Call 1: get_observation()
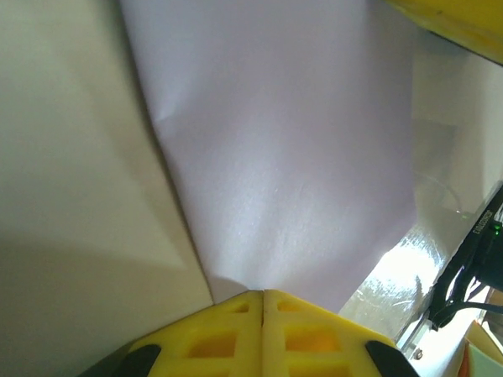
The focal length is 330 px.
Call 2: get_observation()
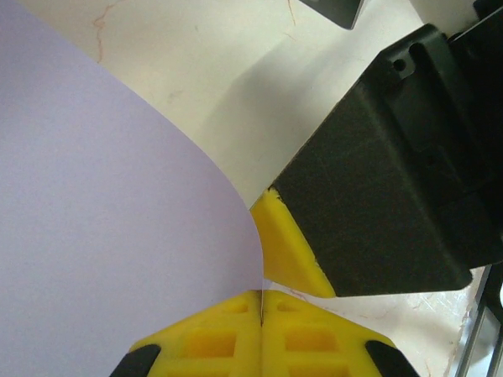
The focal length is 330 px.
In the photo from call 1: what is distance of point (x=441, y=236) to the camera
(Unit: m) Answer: roughly 0.230 m
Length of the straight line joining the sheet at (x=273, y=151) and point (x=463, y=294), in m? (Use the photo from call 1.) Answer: roughly 0.303 m
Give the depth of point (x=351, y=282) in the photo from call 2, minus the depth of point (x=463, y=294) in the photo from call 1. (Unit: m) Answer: -0.207 m
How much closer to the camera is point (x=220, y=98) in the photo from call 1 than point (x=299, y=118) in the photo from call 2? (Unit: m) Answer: 0.112 m
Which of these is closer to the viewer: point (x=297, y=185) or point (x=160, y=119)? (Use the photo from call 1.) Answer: point (x=160, y=119)
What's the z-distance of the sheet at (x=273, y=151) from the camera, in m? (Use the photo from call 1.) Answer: roughly 0.079 m
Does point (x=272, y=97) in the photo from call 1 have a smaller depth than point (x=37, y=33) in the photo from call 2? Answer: yes
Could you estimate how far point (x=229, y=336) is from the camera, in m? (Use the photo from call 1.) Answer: roughly 0.072 m
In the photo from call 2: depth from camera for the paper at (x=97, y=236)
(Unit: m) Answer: roughly 0.121 m
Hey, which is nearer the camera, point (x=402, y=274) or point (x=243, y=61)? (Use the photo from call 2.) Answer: point (x=402, y=274)
